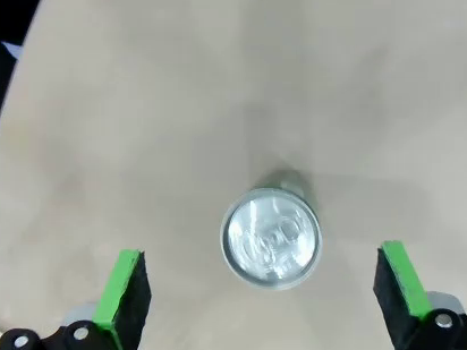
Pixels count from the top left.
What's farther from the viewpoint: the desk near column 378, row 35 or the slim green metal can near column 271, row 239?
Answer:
The desk is the farther one.
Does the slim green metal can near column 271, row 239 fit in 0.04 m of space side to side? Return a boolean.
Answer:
False
